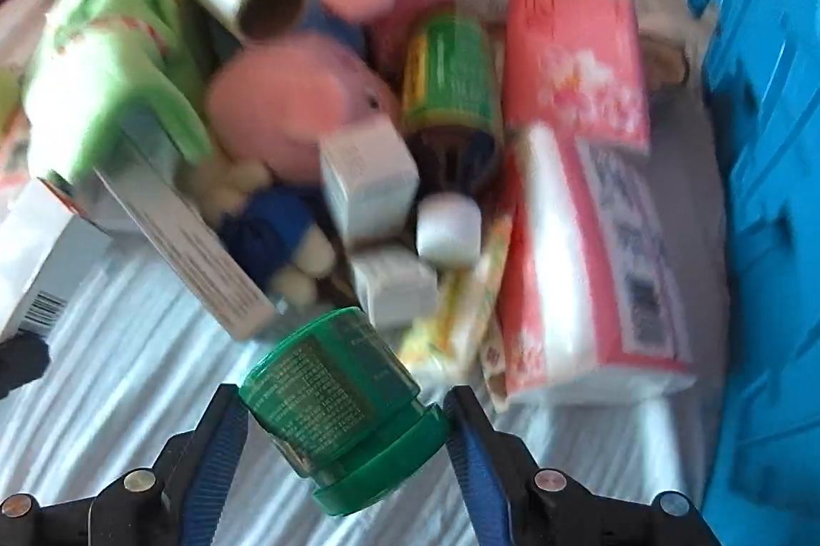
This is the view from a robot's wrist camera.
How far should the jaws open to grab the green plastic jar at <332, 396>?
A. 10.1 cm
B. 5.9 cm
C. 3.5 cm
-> C.
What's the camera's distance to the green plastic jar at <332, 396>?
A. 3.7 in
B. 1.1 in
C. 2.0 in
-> A.
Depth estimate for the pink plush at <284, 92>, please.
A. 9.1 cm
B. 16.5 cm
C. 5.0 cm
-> B.
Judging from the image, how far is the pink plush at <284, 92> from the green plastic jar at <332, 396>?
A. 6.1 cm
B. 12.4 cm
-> B.
